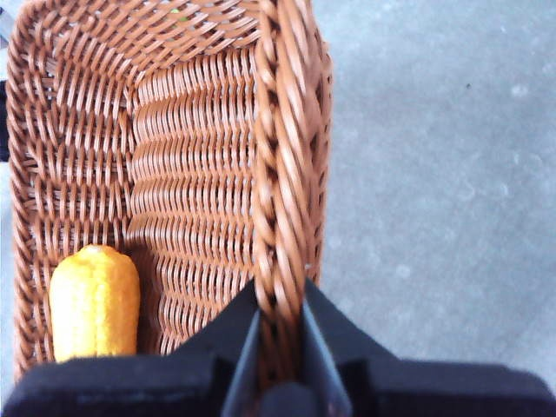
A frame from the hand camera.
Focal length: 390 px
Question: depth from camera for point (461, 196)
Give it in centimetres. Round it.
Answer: From the lens, point (461, 196) is about 32 centimetres away.

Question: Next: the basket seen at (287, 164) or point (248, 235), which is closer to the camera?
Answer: Of the basket seen at (287, 164) and point (248, 235), the lower depth value goes to the basket seen at (287, 164).

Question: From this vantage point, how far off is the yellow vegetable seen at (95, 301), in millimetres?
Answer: The estimated depth of the yellow vegetable seen at (95, 301) from the camera is 208 millimetres.

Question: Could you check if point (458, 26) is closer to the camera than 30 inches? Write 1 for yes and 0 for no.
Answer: 1

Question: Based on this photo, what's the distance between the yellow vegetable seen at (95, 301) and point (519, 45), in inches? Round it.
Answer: The distance of the yellow vegetable seen at (95, 301) from point (519, 45) is about 15 inches.

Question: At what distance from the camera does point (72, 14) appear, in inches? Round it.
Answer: Point (72, 14) has a depth from the camera of 9 inches.

